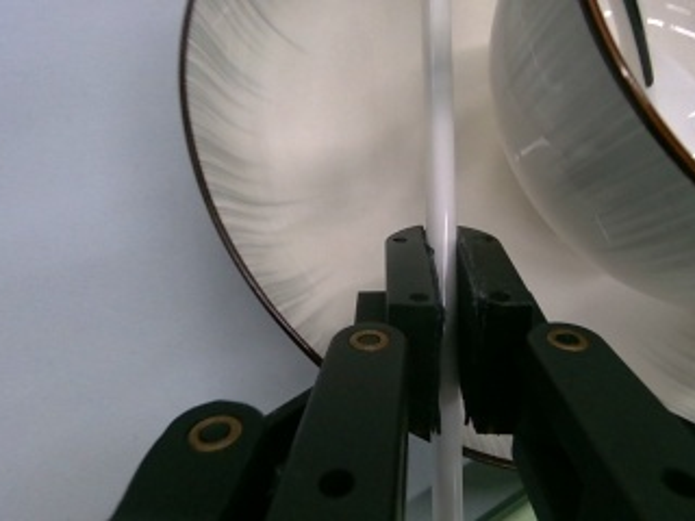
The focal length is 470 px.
Point to a saucer. Answer "none" if you can't see it.
=> (257,196)
Say the depth of the spot at pixel (563,409).
=> The distance from the camera to the spot at pixel (563,409) is 5.8 centimeters.
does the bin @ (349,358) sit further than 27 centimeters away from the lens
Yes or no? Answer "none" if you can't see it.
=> none
I want to know how far the spot at pixel (222,452) is from the camera.
=> The spot at pixel (222,452) sits 5.7 centimeters from the camera.
